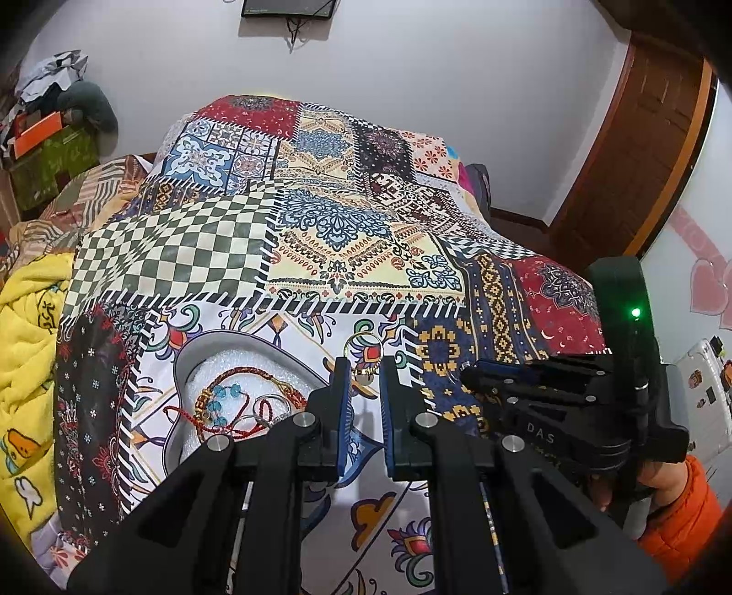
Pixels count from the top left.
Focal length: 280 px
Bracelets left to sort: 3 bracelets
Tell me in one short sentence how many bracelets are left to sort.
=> There are 3 bracelets left to sort.
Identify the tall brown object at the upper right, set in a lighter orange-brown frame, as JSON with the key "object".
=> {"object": "door"}
which one is more distant the spot at pixel 340,513 or the spot at pixel 246,215
=> the spot at pixel 246,215
Is it the spot at pixel 605,301 or the spot at pixel 413,349 that's farther from the camera?
=> the spot at pixel 413,349
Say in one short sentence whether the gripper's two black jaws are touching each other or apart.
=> The two black jaws are apart, with a gap between them.
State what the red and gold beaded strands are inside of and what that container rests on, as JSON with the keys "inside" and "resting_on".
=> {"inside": "heart-shaped container", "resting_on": "patchwork-patterned cover"}
is the heart-shaped box seen at 192,362 nearer to camera compared to the spot at pixel 406,110
(Y/N)
=> Y
